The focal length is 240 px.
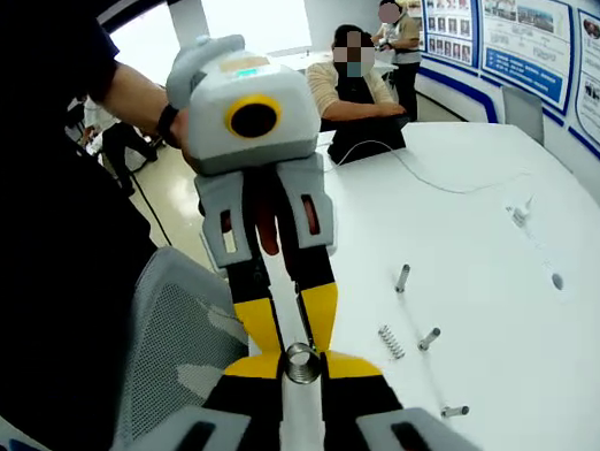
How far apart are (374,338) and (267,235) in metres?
0.229

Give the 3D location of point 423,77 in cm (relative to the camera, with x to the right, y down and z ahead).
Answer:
(185.9, -228.8, 283.7)

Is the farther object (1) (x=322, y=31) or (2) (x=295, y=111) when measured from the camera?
(1) (x=322, y=31)

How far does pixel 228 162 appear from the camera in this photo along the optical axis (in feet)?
0.437

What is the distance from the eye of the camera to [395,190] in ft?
1.647

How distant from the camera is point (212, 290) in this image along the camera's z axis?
1.092ft

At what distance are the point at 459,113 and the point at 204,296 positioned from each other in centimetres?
339.9

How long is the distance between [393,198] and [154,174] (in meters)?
3.031

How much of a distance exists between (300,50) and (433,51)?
87.30 inches

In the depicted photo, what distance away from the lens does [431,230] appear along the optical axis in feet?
1.341

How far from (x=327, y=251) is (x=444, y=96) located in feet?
11.839

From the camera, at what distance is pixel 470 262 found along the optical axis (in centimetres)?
34.4

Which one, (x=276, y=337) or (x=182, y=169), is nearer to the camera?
(x=276, y=337)

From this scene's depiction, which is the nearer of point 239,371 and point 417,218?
point 239,371

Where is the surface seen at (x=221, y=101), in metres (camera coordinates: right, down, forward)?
(-0.035, -0.056, 0.095)

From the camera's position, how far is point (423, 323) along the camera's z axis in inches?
11.58

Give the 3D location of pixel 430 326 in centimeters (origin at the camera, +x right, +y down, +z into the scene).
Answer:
(18.8, 14.2, 28.9)

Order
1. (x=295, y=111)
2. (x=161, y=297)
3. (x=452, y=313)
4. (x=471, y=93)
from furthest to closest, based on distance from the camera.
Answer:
(x=471, y=93) → (x=452, y=313) → (x=161, y=297) → (x=295, y=111)

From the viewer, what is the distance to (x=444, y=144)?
0.623m

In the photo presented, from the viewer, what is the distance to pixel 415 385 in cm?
23.6

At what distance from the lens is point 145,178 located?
261.8 cm

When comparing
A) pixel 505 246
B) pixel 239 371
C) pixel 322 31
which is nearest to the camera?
pixel 239 371
